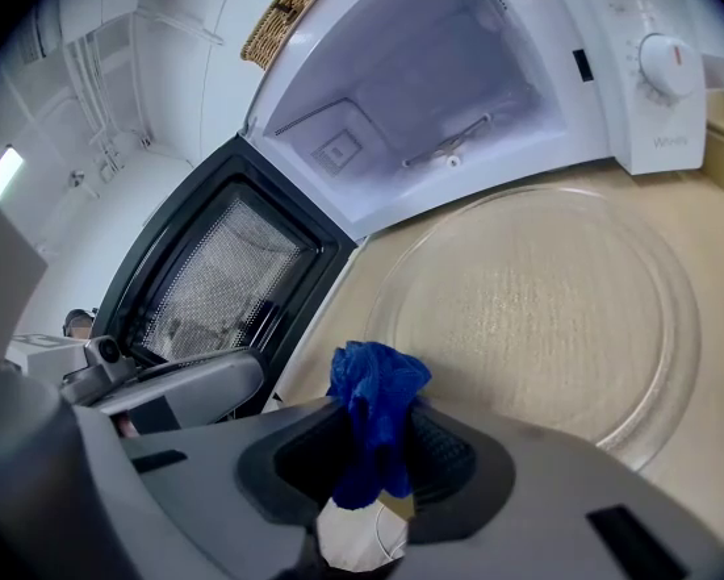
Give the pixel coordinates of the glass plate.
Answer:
(547,317)

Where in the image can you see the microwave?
(443, 90)

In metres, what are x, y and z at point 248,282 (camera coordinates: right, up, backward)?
(-0.147, 0.012, -0.243)

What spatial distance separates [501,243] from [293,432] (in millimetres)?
190

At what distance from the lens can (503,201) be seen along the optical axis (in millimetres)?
166

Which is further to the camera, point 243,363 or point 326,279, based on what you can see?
point 326,279

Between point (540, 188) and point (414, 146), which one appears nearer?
point (540, 188)

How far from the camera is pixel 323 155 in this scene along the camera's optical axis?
31.5 cm

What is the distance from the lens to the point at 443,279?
0.557ft

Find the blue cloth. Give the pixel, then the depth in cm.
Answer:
(379, 382), 9.3 cm

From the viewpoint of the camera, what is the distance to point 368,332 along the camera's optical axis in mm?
197

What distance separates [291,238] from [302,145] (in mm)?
154

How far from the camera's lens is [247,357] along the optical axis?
0.097 meters

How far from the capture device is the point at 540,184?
140 mm

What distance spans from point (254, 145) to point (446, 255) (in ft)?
0.925

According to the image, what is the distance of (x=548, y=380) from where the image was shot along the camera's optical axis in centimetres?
7.2

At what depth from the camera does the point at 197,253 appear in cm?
20.6

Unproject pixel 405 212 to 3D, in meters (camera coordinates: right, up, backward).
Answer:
(0.055, 0.101, -0.246)

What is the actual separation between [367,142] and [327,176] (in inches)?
6.24
